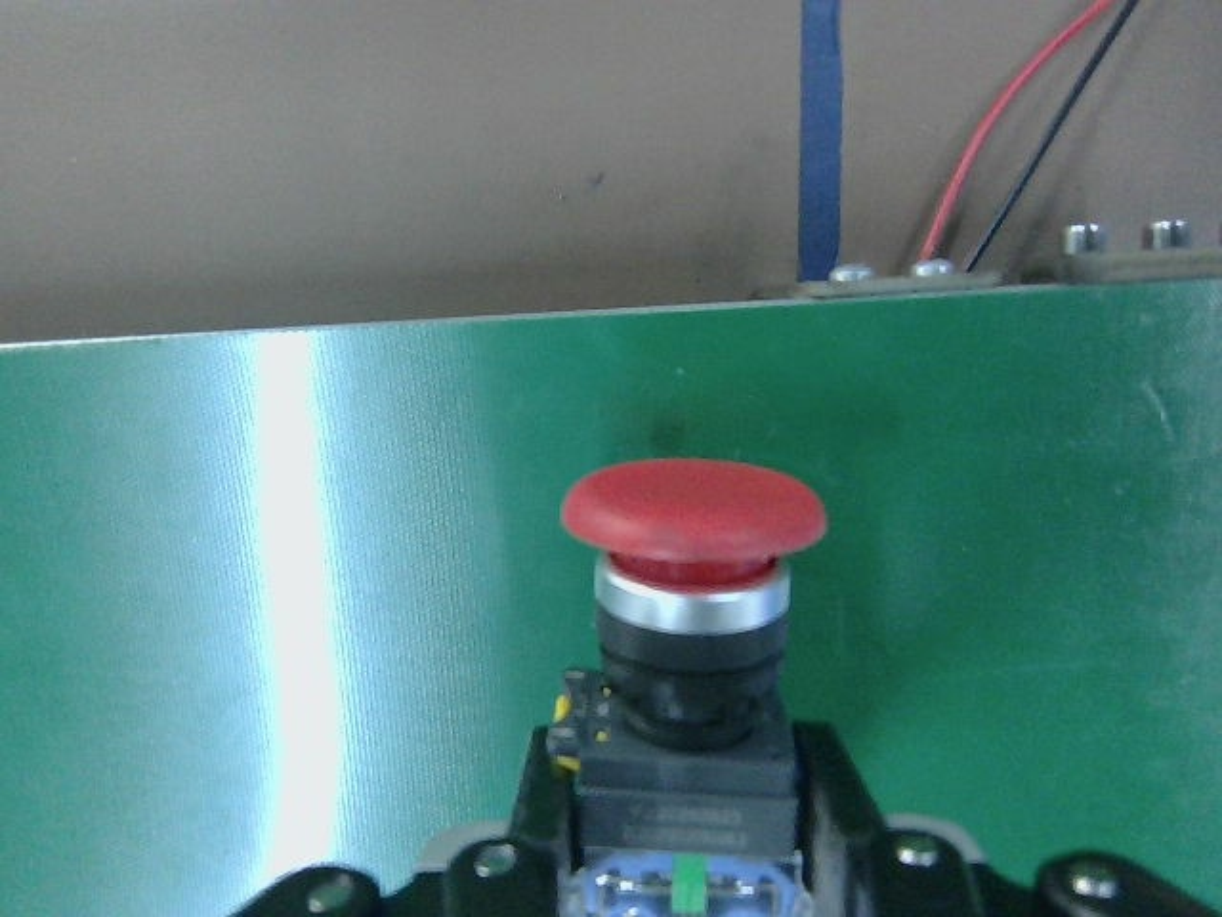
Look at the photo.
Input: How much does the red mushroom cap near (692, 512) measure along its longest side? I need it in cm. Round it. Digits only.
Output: 4
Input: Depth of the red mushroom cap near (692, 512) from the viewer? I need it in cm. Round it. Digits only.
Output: 13
